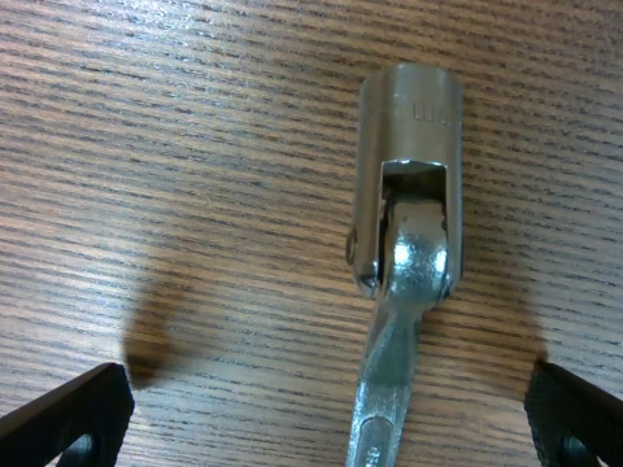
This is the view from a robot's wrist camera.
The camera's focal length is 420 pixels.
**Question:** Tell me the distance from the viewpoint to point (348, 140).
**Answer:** Depth: 80 mm.

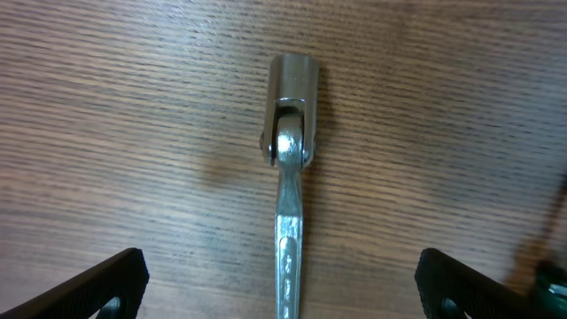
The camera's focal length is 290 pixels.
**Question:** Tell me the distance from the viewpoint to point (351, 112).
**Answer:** Depth: 106 mm.

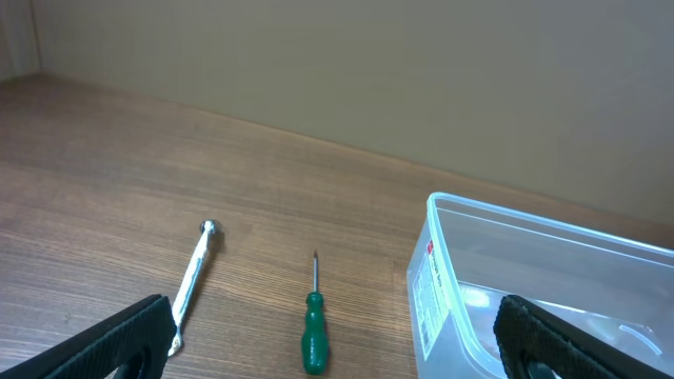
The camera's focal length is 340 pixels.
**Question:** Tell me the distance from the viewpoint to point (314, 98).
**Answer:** Depth: 579 mm.

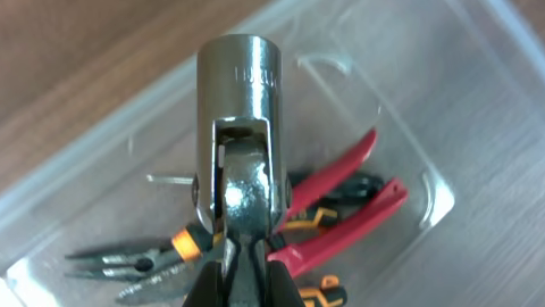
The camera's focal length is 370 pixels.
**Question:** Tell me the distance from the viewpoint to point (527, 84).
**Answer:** Depth: 295 mm.

